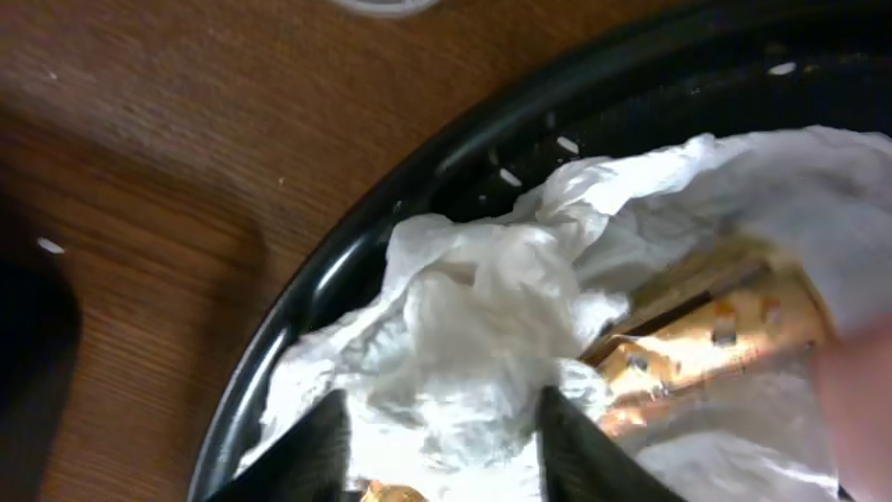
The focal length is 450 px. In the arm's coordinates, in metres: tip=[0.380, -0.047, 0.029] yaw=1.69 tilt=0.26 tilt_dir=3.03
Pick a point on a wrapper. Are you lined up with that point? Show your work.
Wrapper: pixel (704, 342)
Going straight down, the gripper lands at: (442, 411)
Error right in the image ≈ 0.058 m
Error up in the image ≈ 0.013 m
Image right, in the arm's axes = (cos(yaw), sin(yaw)) = (cos(1.69), sin(1.69)) = (-0.119, 0.993)
Image up, in the arm's axes = (-sin(yaw), cos(yaw)) = (-0.993, -0.119)
Move = error right · image right + error up · image up = 0.058 · (-0.119, 0.993) + 0.013 · (-0.993, -0.119) = (-0.020, 0.056) m
New position = tip + move = (0.380, -0.047) + (-0.020, 0.056) = (0.360, 0.009) m
Distance to move = √((-0.020)² + 0.056²) = 0.059 m
Lined up (within 0.02 m)? 0.059 ≥ 0.02, so no
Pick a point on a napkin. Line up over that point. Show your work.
Napkin: pixel (487, 301)
Going straight down, the gripper lands at: (442, 411)
Error right in the image ≈ 0.008 m
Error up in the image ≈ 0.025 m
Image right, in the arm's axes = (cos(yaw), sin(yaw)) = (cos(1.69), sin(1.69)) = (-0.119, 0.993)
Image up, in the arm's axes = (-sin(yaw), cos(yaw)) = (-0.993, -0.119)
Move = error right · image right + error up · image up = 0.008 · (-0.119, 0.993) + 0.025 · (-0.993, -0.119) = (-0.026, 0.005) m
New position = tip + move = (0.380, -0.047) + (-0.026, 0.005) = (0.354, -0.042) m
Distance to move = √((-0.026)² + 0.005²) = 0.026 m
Lined up to begin with (within 0.02 m)? 0.026 ≥ 0.02, so no
